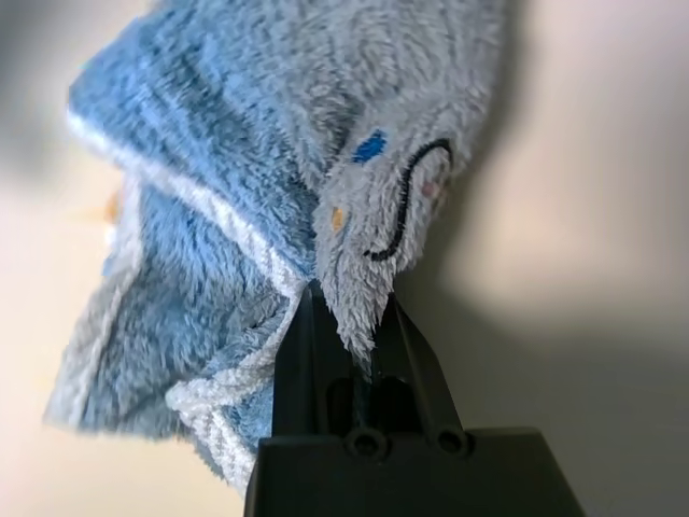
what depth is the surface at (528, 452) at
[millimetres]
66 millimetres
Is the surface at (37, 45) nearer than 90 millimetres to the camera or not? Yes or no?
No
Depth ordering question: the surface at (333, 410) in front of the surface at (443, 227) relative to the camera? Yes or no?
Yes
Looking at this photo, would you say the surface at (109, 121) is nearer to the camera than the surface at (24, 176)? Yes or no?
Yes
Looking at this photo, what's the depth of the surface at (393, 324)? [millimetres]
100 millimetres
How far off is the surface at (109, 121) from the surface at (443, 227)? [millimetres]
105 millimetres
